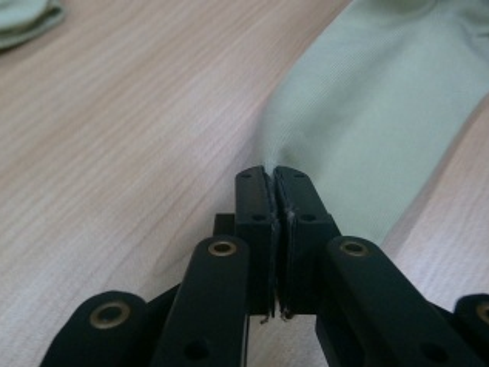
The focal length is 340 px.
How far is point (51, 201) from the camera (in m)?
0.134
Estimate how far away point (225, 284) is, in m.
0.061
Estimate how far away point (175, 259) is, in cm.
12.4
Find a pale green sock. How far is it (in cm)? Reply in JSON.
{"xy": [383, 88], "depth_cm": 15.3}
